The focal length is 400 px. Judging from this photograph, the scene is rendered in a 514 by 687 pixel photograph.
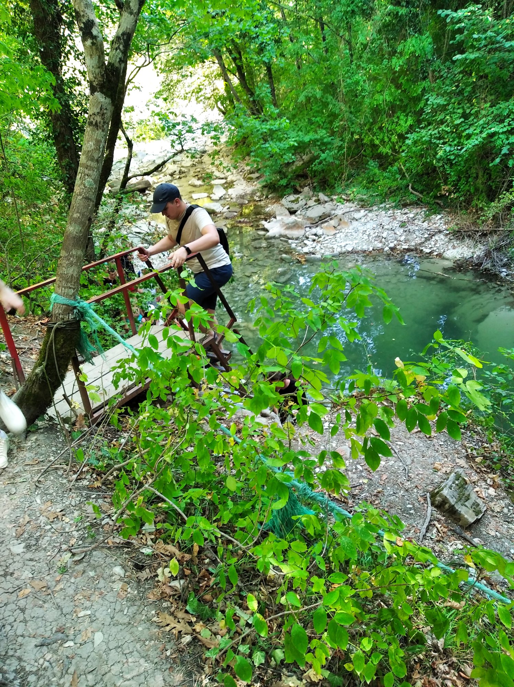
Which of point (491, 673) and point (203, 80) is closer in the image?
point (491, 673)

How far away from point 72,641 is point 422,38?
14.3 meters

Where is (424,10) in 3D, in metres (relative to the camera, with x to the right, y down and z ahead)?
(4.70, -9.33, 11.10)

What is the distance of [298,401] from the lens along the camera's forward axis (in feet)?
7.16

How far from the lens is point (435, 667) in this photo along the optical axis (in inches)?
97.5

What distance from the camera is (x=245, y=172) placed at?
18.4m

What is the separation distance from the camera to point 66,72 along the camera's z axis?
7445 mm

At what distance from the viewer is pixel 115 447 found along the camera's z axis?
3393mm

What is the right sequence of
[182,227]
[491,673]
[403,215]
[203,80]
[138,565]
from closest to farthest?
[491,673] → [138,565] → [182,227] → [403,215] → [203,80]

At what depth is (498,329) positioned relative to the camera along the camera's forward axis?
24.5 ft

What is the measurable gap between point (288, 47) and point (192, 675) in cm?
1651

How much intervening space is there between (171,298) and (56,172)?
255 inches

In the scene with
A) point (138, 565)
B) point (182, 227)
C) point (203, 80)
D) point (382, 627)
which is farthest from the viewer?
point (203, 80)

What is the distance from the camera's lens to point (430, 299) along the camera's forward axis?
29.0ft

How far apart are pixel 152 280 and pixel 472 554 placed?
687 cm

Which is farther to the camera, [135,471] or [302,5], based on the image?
[302,5]

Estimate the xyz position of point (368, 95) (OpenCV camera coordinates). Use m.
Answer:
(3.61, -8.06, 12.85)

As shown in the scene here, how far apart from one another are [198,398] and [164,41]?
10084mm

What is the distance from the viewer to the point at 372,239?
11719 mm

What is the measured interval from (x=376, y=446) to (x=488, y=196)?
36.5 ft

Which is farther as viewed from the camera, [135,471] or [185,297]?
[135,471]

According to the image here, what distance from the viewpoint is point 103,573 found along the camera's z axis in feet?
7.85

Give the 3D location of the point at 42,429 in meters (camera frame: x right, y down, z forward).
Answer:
(-1.82, 0.73, 3.35)
